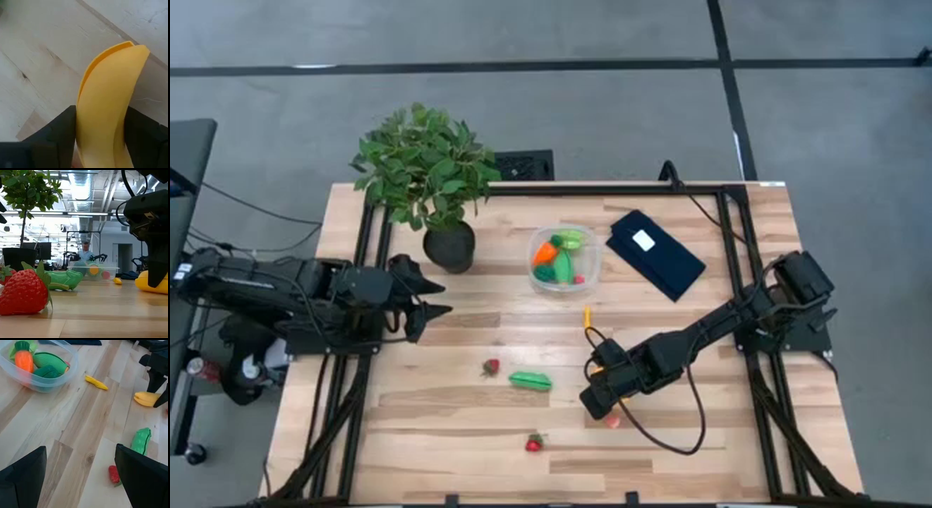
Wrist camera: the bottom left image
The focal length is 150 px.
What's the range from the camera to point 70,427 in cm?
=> Approx. 31.6 cm.
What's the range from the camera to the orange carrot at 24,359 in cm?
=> Approx. 30.8 cm.
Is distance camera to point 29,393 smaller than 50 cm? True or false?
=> True.
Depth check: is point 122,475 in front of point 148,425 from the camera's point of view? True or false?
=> True.
